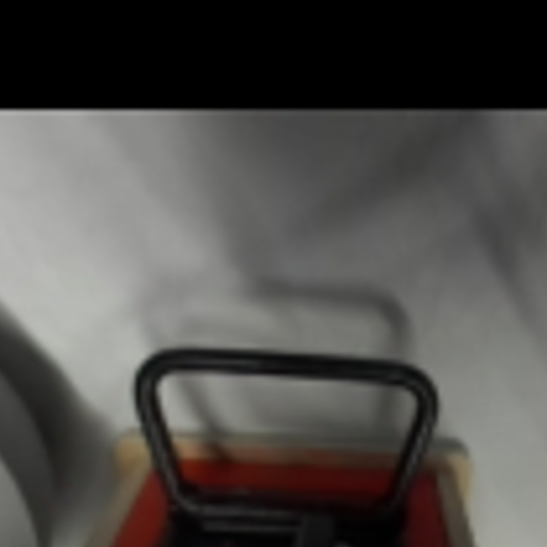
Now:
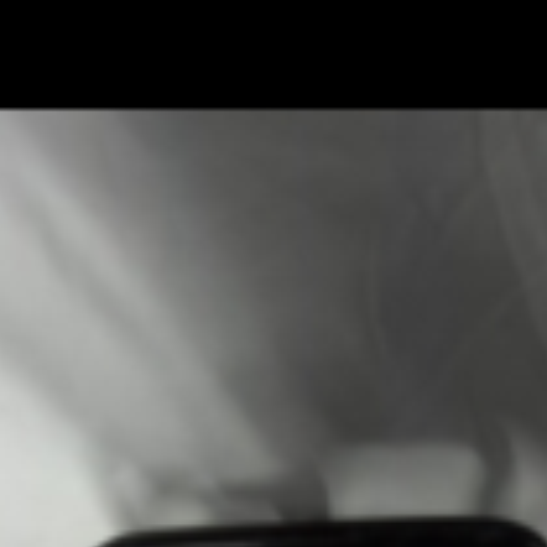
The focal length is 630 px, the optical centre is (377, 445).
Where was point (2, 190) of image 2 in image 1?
out of view
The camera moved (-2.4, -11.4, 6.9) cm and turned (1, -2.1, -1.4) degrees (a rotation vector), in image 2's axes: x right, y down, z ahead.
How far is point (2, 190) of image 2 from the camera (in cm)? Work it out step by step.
Match in image 1: out of view, so can't triangulate
Depth by eye ≈ 12.0 cm
